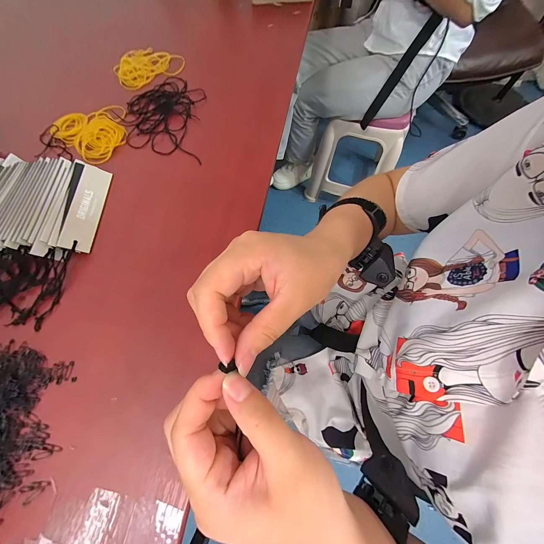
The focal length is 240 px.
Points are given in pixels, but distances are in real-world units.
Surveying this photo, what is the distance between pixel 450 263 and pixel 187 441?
10.00 inches

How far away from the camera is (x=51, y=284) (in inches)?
11.27

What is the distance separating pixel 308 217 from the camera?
4.328 feet

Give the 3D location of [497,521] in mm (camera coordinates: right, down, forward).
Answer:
(140, 155, 149)

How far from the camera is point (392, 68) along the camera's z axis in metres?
0.740

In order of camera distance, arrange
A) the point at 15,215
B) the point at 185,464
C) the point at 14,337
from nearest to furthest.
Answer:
1. the point at 185,464
2. the point at 14,337
3. the point at 15,215

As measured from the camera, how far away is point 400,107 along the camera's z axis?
0.811m

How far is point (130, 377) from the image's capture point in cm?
25.0

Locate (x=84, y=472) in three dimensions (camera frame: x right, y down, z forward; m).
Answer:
(-0.174, 0.185, 0.221)

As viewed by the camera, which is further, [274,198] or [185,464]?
[274,198]

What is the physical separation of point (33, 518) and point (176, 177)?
1.263ft

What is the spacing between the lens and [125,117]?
1.282 feet

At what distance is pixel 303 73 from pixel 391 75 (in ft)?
0.933

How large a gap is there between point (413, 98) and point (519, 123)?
78.2 cm

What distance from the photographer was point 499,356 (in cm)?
18.3

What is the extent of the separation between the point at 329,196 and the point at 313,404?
1.112m

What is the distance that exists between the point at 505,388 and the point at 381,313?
0.492 feet

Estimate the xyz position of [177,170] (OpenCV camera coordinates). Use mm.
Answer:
(-139, -148, 352)

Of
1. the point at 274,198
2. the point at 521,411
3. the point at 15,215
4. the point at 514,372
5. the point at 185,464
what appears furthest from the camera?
the point at 274,198

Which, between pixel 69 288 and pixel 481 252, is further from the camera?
pixel 69 288

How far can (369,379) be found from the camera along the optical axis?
29.1cm

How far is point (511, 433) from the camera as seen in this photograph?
0.158 m
